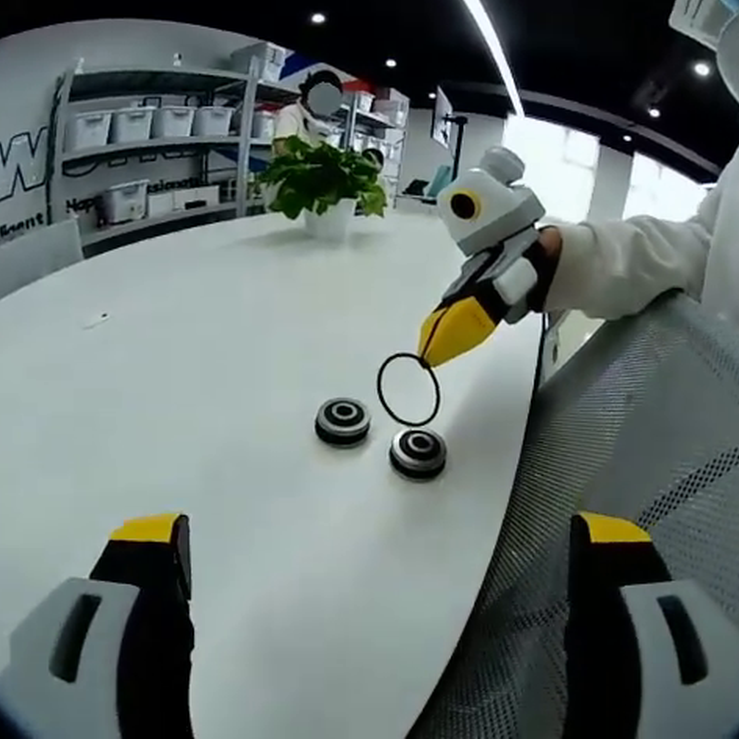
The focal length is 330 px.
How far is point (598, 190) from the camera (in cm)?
412.1
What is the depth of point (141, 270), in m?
0.569
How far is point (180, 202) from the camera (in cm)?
190.6
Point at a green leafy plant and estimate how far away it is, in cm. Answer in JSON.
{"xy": [313, 176], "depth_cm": 74.0}
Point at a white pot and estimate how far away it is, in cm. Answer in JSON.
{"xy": [328, 226], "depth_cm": 84.8}
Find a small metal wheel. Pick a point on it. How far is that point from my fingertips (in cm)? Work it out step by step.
Where the fingertips would meet: pixel (400, 523), depth ≈ 11.6 cm
Small metal wheel: pixel (342, 417), depth ≈ 25.3 cm
Forward = object depth - fingertip depth = 25.3 - 11.6 = 13.7 cm
Right of the fingertips ≈ -4.2 cm
Down from the fingertips ≈ -2.1 cm
Straight-line distance = √(forward² + right² + down²) = √(13.7² + (-4.2)² + (-2.1)²) = 14.5 cm
